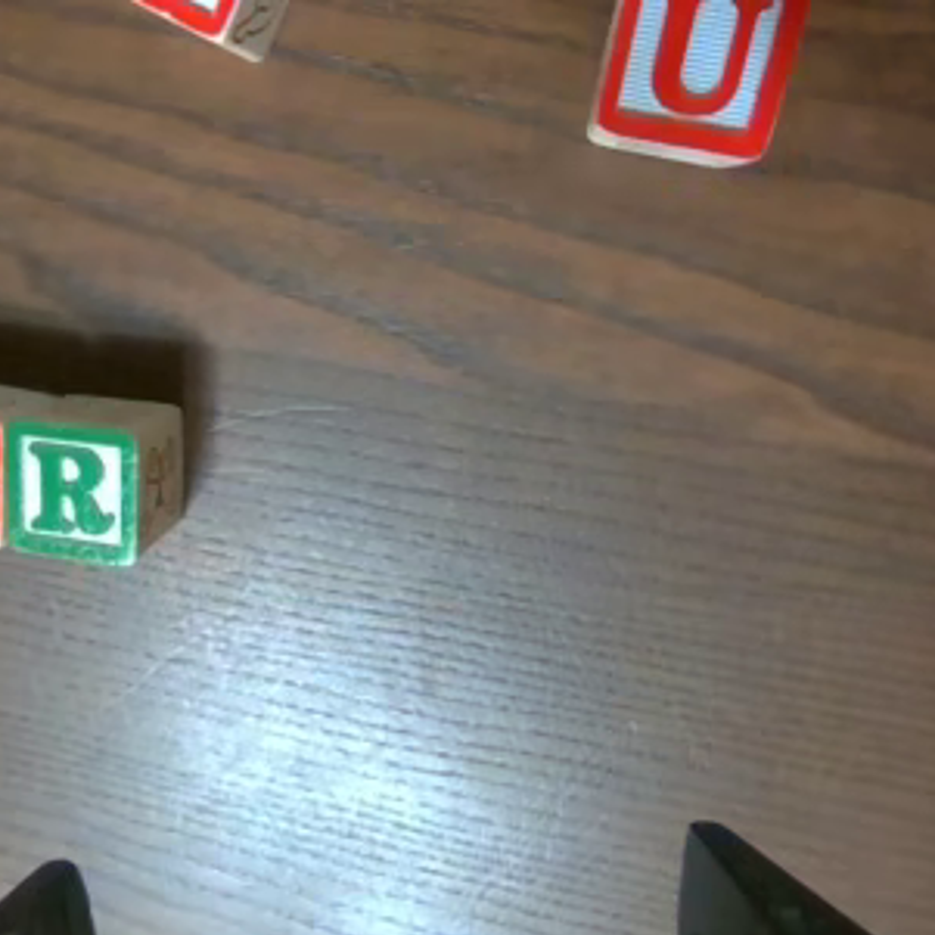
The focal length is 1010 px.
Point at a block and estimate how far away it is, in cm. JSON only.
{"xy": [697, 51], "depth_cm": 16.9}
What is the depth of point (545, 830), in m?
0.256
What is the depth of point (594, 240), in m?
0.209
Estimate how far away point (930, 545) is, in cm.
21.8
